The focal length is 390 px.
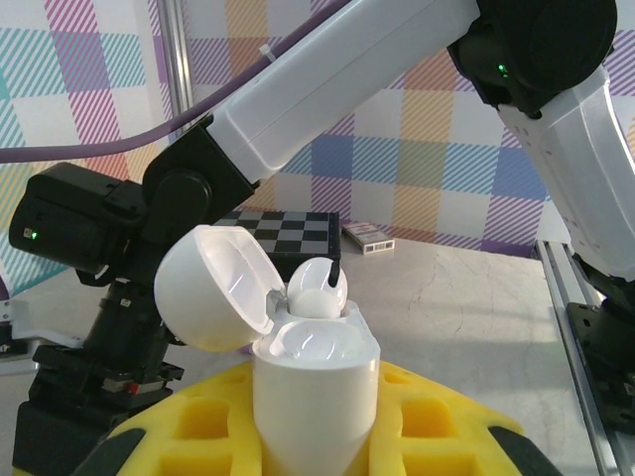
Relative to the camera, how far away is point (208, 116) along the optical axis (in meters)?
0.245

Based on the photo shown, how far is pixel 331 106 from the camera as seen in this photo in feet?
0.815

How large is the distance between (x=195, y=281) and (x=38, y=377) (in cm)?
27.0

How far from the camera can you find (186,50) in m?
0.803

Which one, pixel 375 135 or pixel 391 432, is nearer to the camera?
pixel 391 432

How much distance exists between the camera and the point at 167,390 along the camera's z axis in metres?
0.313

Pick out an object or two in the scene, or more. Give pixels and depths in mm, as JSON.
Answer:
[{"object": "charging case", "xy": [316, 382], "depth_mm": 54}, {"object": "lid", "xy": [213, 288], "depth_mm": 54}]

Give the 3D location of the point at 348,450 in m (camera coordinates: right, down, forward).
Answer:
(0.005, 0.031, 0.058)

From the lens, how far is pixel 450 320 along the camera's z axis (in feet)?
1.617

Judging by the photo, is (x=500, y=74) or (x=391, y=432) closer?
(x=391, y=432)

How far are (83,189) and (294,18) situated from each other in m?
0.592

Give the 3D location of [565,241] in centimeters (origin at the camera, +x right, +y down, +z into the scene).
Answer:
(45.2, 0.4, 68.9)

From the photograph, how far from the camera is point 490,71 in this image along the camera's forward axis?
26.4cm

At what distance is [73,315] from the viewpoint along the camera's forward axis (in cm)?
50.5

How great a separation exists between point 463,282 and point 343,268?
0.181m

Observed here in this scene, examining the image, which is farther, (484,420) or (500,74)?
(500,74)

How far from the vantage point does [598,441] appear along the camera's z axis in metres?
0.339

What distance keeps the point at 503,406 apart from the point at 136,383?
12.98 inches
